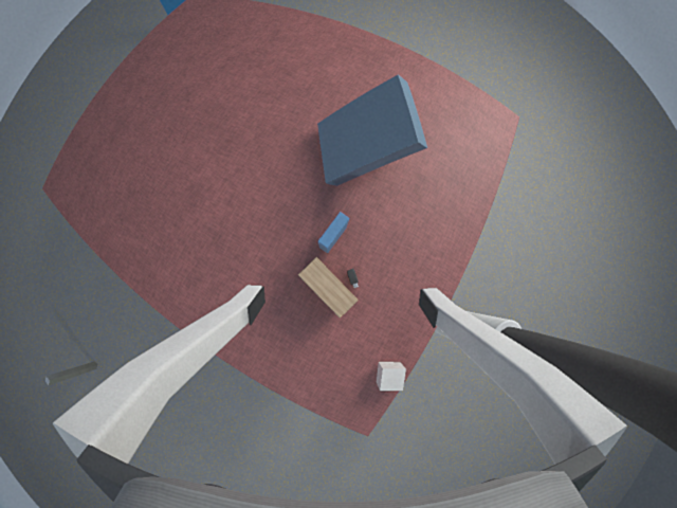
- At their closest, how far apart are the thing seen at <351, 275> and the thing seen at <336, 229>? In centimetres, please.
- 5 centimetres
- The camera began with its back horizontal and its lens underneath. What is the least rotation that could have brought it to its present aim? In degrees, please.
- 6°
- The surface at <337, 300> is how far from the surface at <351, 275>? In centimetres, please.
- 8 centimetres
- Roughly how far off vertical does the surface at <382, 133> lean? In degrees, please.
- 44°
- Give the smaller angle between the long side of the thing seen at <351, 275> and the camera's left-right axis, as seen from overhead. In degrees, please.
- 71°
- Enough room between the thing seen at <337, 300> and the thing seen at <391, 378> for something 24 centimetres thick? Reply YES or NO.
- NO
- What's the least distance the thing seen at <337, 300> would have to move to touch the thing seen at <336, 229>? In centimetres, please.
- 2 centimetres
